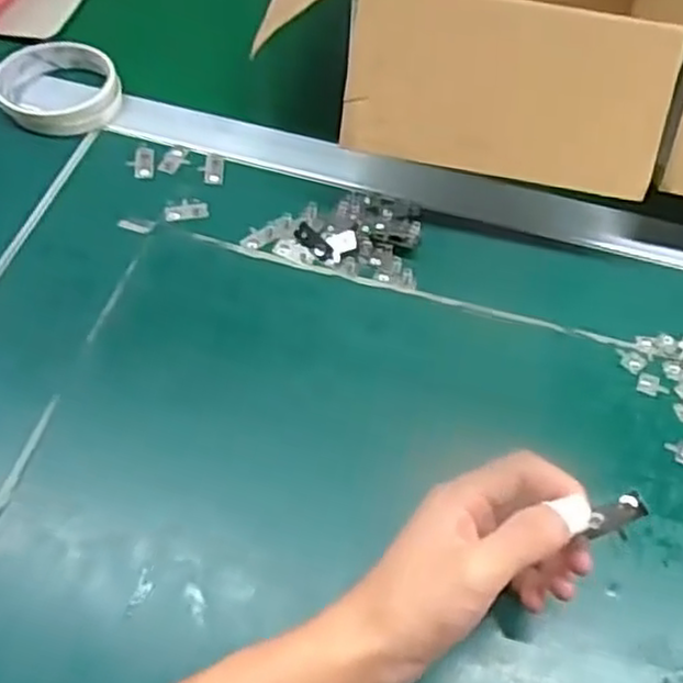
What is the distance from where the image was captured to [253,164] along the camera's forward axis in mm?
581

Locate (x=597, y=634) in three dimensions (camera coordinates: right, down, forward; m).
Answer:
(0.130, 0.149, 0.398)

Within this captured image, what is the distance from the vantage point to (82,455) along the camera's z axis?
440 mm

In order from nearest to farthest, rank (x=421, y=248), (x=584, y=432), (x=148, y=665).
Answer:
1. (x=148, y=665)
2. (x=584, y=432)
3. (x=421, y=248)

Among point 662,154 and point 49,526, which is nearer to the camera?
point 49,526

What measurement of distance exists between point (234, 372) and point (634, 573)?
0.245 m

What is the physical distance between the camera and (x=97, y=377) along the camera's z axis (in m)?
0.471

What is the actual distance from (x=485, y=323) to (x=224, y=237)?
0.601 ft

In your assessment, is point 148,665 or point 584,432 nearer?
point 148,665

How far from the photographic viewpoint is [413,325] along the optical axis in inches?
19.18

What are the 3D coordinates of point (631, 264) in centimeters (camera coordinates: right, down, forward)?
(20.1, -5.3, 54.4)

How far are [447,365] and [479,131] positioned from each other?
154mm

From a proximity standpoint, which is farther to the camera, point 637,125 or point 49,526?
point 637,125

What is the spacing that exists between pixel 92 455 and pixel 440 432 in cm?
19.4

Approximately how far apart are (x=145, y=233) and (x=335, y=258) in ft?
0.418

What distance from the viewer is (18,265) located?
1.701 feet

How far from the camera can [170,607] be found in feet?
1.311

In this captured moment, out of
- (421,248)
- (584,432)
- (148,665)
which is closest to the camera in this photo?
(148,665)

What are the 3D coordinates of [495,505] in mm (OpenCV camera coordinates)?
(70, 75, 359)

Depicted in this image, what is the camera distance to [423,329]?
48.5 cm

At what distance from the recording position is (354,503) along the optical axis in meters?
0.434

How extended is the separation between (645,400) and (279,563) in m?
0.241

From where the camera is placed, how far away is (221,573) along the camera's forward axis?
408 mm
